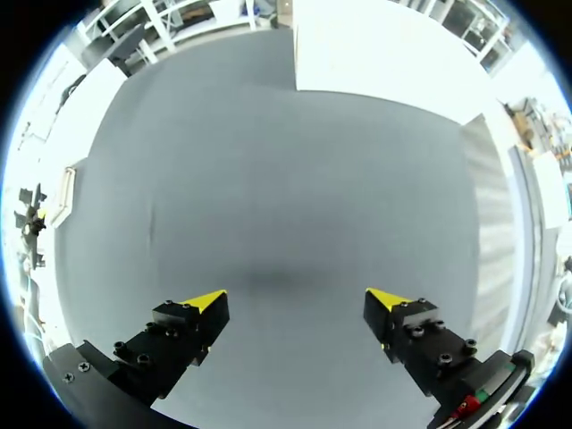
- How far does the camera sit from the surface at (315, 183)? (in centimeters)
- 23.2 cm.
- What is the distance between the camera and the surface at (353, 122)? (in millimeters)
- 247 mm.
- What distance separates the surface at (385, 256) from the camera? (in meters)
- 0.219 m.
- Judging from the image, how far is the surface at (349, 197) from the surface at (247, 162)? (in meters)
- 0.140 m.
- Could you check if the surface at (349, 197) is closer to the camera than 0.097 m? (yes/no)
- No.
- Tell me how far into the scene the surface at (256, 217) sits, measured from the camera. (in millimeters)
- 226 mm.
